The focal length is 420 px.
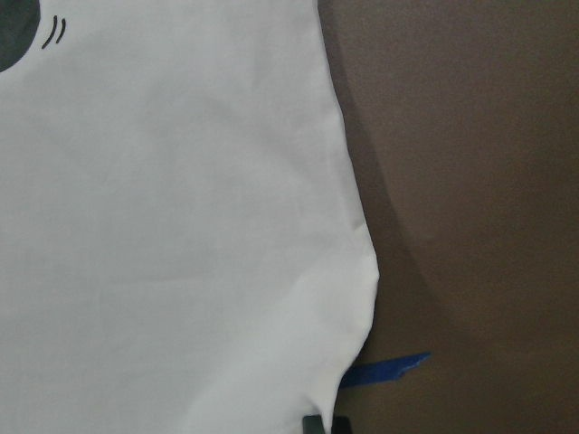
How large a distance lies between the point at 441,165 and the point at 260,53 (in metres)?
0.11

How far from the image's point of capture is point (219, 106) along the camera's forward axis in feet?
0.73

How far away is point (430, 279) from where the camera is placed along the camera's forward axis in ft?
0.67

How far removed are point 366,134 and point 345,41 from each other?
50 mm

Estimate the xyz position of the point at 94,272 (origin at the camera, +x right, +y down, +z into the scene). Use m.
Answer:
(-0.111, 0.032, 0.238)

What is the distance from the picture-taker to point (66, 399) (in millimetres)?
239

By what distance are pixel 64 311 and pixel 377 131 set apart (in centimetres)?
20.2

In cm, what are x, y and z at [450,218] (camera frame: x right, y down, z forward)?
(7.8, 0.1, 20.2)

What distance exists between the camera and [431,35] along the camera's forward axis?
8.12 inches

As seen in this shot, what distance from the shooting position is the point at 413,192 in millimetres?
206

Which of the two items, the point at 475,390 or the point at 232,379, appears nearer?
the point at 475,390

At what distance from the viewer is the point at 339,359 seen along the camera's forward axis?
0.654ft

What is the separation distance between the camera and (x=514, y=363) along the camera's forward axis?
19.5 centimetres

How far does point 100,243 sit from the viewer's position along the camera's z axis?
0.778ft

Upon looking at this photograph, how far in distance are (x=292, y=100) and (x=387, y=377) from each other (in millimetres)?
147

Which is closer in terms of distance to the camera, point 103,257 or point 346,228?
point 346,228

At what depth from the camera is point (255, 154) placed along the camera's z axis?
8.65 inches

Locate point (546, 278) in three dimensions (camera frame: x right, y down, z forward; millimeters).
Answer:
(119, 29, 193)

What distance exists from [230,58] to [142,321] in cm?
15.1

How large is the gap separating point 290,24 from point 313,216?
0.10 m

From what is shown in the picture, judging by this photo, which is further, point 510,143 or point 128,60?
point 128,60
